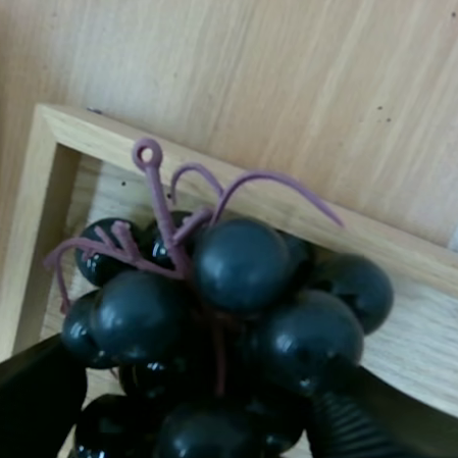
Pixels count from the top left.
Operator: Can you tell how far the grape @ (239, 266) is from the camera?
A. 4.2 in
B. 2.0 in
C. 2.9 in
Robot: C.
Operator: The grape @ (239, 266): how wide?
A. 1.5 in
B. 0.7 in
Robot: B.
